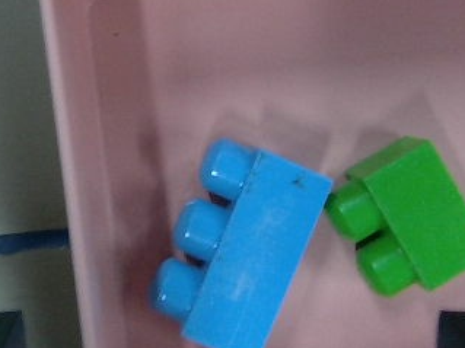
Operator: To put a marker next to the green brick at (401, 207) on the side nearest the blue block at (248, 242), should it go on the left or right of the green brick at (401, 207) in the photo?
(A) right
(B) left
Robot: B
Operator: If a sideways scanning beam hits the green brick at (401, 207) after the blue block at (248, 242), is it travelling toward the left or right?
(A) right
(B) left
Robot: A
